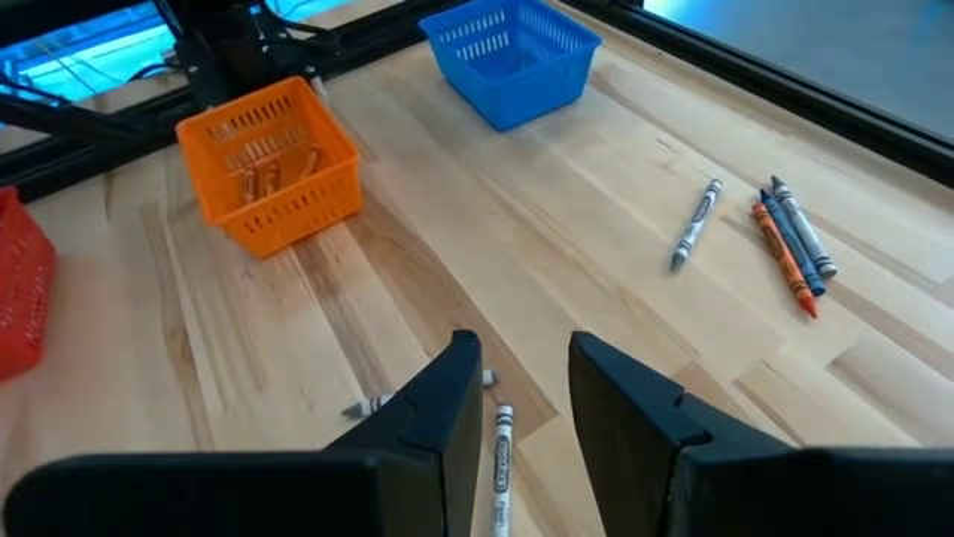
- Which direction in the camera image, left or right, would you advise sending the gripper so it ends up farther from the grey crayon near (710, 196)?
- left
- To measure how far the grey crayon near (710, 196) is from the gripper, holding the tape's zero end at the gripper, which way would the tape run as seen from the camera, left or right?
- right
